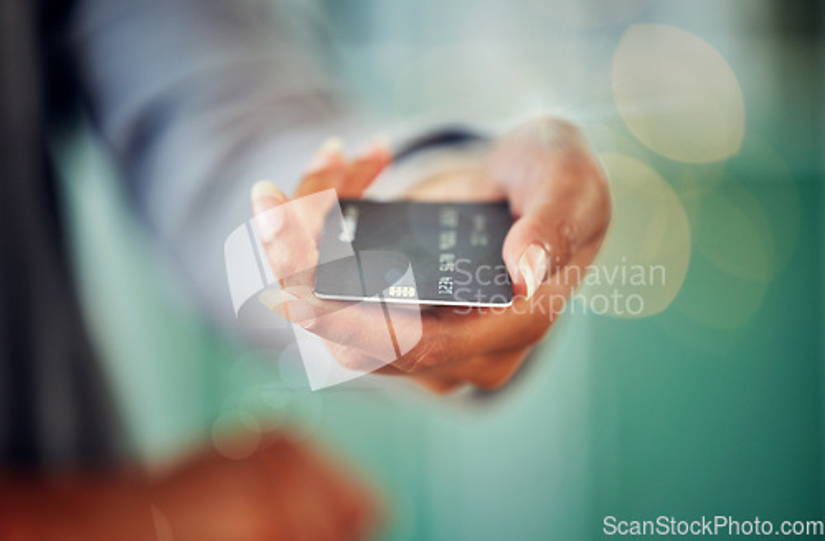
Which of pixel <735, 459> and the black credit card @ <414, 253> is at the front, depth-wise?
The black credit card @ <414, 253>
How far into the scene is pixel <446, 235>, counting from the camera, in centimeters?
26.5 cm
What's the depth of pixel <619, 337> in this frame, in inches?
12.3 in
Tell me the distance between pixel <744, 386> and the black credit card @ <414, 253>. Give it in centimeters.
13.0 cm
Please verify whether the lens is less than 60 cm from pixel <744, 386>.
Yes
